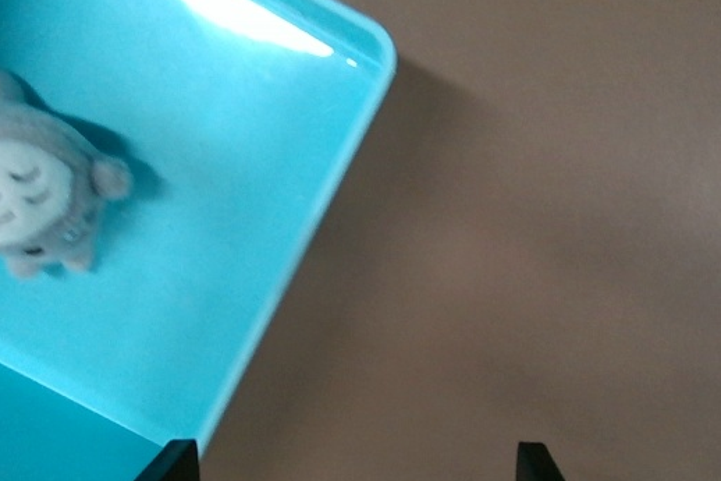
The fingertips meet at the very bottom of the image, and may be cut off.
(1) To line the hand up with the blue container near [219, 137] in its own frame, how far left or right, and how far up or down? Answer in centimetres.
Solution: left: 9.1 / up: 12.5
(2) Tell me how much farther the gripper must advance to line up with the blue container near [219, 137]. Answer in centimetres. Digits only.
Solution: 16.4
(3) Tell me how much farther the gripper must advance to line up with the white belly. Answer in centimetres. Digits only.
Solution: 12.1
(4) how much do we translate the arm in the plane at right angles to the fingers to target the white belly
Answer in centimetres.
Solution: left: 18.4 / up: 9.0
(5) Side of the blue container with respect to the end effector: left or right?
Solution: left
